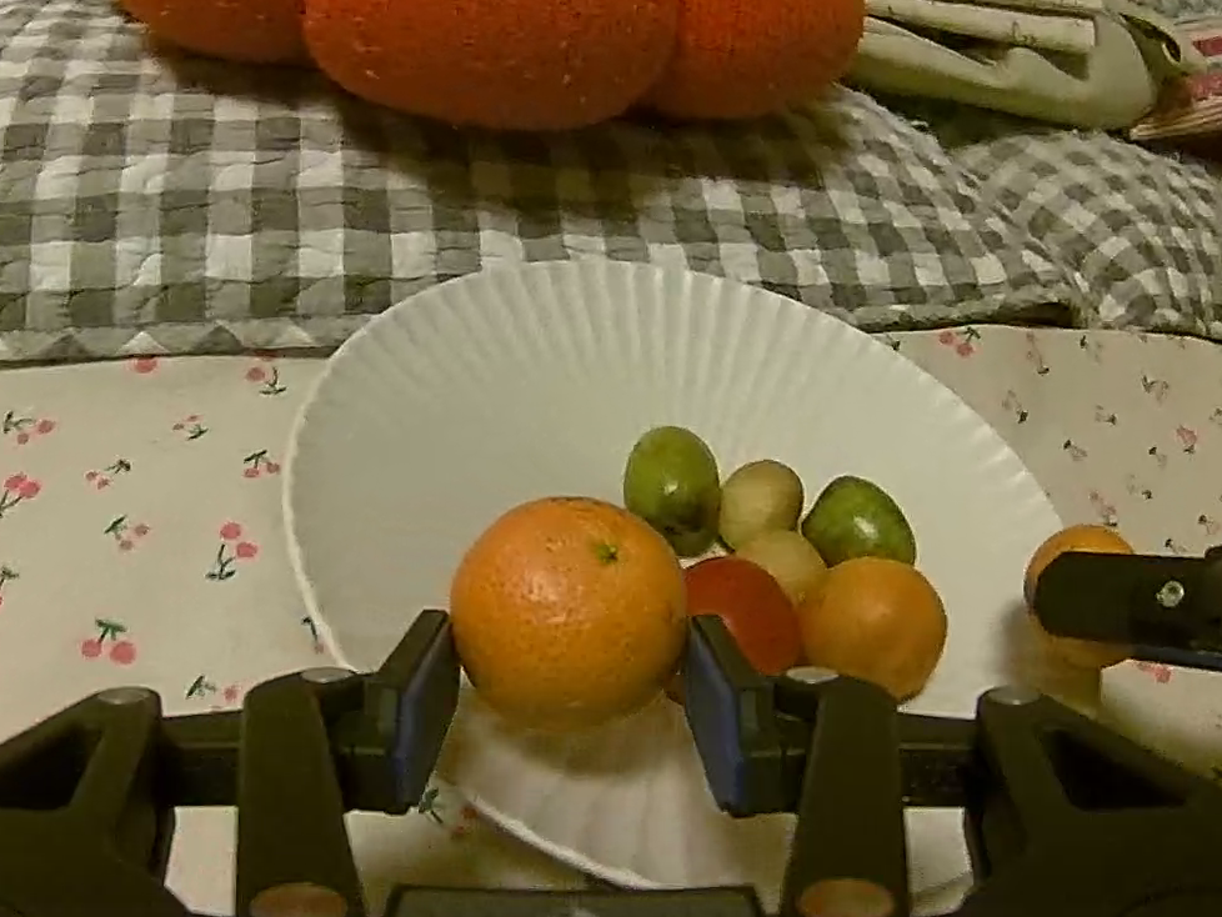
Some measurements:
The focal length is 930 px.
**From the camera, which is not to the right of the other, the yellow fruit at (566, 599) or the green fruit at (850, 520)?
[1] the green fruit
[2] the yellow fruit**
2

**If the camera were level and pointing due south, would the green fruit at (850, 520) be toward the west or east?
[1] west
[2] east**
1

